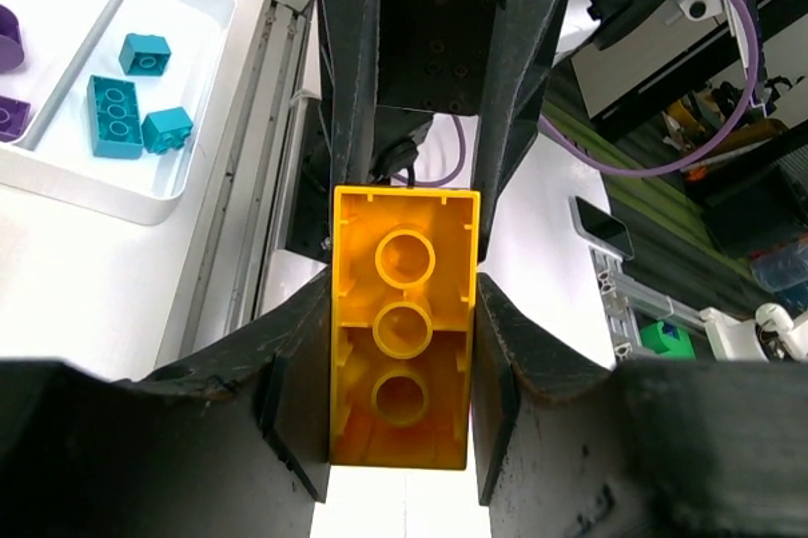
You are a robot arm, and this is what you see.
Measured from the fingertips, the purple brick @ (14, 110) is 0.367 m away.
